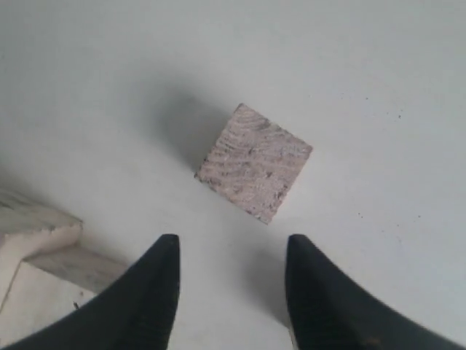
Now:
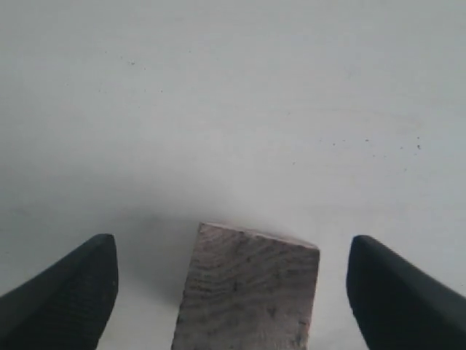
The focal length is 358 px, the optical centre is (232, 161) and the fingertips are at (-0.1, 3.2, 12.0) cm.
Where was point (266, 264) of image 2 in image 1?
[275, 144]
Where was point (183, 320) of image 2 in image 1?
[209, 160]
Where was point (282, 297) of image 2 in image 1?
[278, 167]
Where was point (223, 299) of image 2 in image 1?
[240, 156]
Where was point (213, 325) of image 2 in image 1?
[227, 170]
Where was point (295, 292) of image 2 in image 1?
[288, 167]
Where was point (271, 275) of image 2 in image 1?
[276, 152]
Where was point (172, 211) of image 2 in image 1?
[206, 99]
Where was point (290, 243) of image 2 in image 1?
[296, 137]
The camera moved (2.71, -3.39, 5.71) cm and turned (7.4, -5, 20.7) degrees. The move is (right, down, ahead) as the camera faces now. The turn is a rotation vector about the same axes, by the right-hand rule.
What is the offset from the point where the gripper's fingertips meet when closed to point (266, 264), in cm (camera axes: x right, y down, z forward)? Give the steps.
Same point in image 1: (275, 144)
Lens distortion: small
Corrected for the turn = (275, 144) rotated by (-7.4, 5, -20.7) degrees = (306, 169)
Disparity in y = 169 - 264 = -95 px
Pixels from centre = 169 - 161 = 8 px
Depth = (focal length * move down - pixels from centre * move ahead) / disparity = (358 * (-3.39) - 8 * 5.71) / (-95) = (-1213.62 - 45.68) / (-95) = -1259.3 / (-95) = 13.3 cm
Right of the camera = (x - centre x) * depth / focal length = (266 - 232) * 13.3 / 358 = 1.3 cm
Down from the camera = (y - centre y) * depth / focal length = (264 - 161) * 13.3 / 358 = 3.8 cm
From the fingertips = (right, down, depth) - fingertips = (1.3, 3.8, 13.3) - (-0.1, 3.2, 12.0) = (1.4, 0.6, 1.3) cm
Would closing now pinch that exact spot? maybe
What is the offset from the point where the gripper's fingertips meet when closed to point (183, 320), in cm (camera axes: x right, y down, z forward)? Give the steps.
Same point in image 1: (209, 160)
Lens distortion: small
Corrected for the turn = (209, 160) rotated by (-7.4, 5, -20.7) degrees = (249, 208)
Disparity in y = 208 - 320 = -112 px
Pixels from centre = 208 - 161 = 47 px
Depth = (focal length * move down - pixels from centre * move ahead) / disparity = (358 * (-3.39) - 47 * 5.71) / (-112) = (-1213.62 - 268.37) / (-112) = -1481.99 / (-112) = 13.2 cm
Right of the camera = (x - centre x) * depth / focal length = (183 - 232) * 13.2 / 358 = -1.8 cm
Down from the camera = (y - centre y) * depth / focal length = (320 - 161) * 13.2 / 358 = 5.9 cm
From the fingertips = (right, down, depth) - fingertips = (-1.8, 5.9, 13.2) - (-0.1, 3.2, 12.0) = (-1.7, 2.7, 1.2) cm
Would closing now pinch that exact spot? no
